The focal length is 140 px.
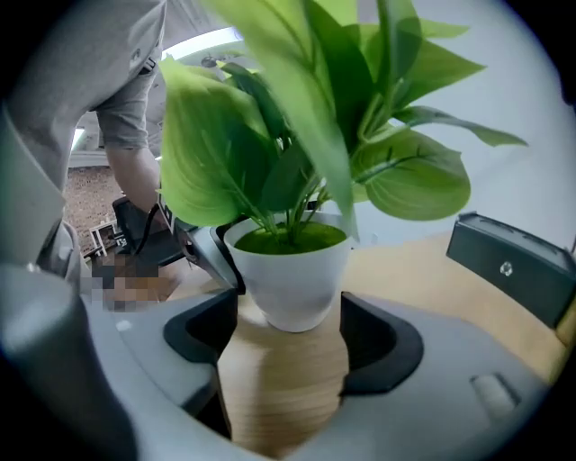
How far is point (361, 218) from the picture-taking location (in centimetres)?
128.3

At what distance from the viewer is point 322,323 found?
5.12 inches

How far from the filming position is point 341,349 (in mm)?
102

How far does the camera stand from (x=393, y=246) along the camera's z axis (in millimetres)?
250

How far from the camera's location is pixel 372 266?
20.6 cm

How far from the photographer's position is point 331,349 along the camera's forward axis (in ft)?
0.325

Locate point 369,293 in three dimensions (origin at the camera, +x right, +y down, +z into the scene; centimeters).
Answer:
(10.9, 8.9, 15.7)

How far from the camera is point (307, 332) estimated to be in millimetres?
122

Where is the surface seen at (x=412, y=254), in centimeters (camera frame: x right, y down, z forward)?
(24.0, 5.3, 20.7)

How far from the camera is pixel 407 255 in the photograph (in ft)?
0.690

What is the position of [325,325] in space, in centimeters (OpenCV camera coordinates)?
(4.0, 10.7, 12.7)

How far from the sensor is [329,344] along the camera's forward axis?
4.12 inches
